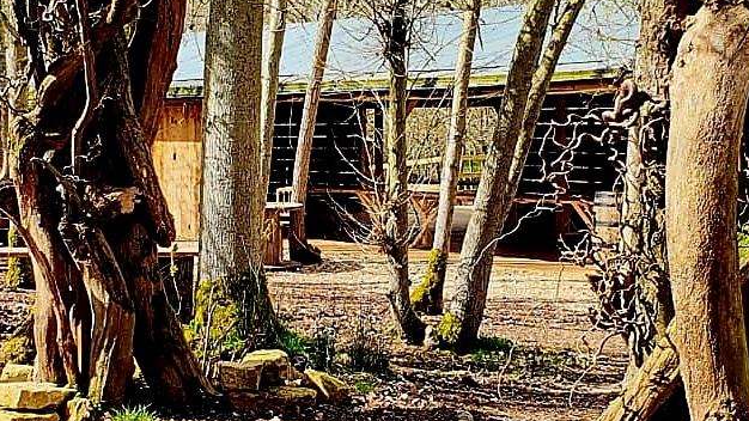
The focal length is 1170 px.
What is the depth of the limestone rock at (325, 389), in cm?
769.1
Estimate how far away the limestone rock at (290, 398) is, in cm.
738.3
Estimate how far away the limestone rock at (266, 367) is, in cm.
757.8
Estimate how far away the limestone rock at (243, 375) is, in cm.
735.2
